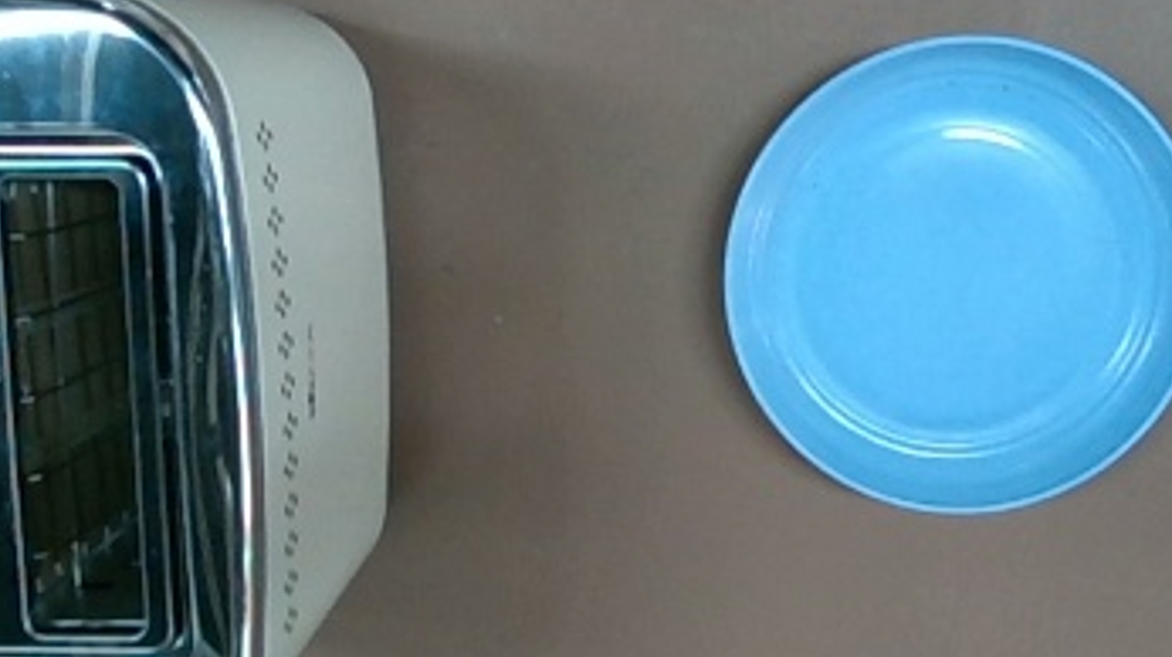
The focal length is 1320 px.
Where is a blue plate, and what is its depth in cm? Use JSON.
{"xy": [963, 235], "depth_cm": 55.1}
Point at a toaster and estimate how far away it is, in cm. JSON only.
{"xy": [55, 262], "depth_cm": 39.4}
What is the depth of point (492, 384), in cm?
56.5
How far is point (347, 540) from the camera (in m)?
0.49
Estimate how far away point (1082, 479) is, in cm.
55.1
